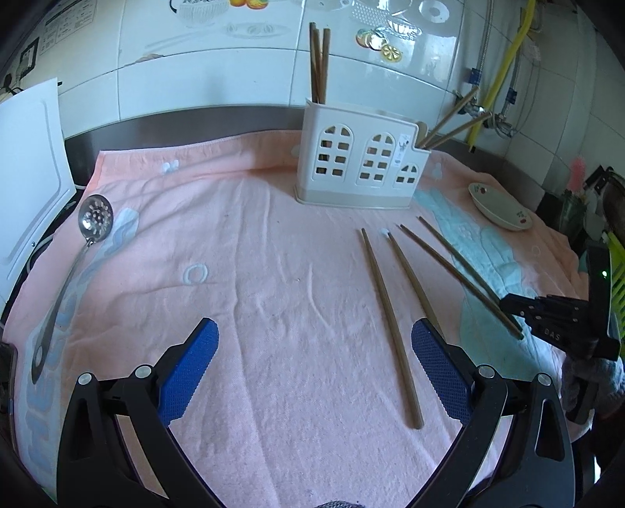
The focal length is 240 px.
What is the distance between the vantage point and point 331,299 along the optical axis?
220mm

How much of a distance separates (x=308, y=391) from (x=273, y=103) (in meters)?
0.423

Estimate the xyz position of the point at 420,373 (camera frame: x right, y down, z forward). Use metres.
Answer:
(0.089, 0.103, 0.173)

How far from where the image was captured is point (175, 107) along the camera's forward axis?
313mm

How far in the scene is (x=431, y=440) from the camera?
0.127 m

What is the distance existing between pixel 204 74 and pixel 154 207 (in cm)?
24.0

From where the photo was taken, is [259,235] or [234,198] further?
[234,198]

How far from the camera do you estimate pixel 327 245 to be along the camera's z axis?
0.904 ft

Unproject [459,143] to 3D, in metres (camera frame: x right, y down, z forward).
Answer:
(0.345, -0.258, 0.455)

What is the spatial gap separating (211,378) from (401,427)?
0.482 ft

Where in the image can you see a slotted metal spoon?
(95, 218)

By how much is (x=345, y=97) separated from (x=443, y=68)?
0.241 metres

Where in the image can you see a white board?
(31,187)

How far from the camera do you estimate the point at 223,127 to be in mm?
346

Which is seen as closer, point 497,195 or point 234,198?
point 234,198

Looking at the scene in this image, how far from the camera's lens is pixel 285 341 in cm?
18.3

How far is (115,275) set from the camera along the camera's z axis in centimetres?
18.7

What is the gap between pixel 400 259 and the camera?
0.278 meters

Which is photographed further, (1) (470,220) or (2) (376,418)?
(1) (470,220)
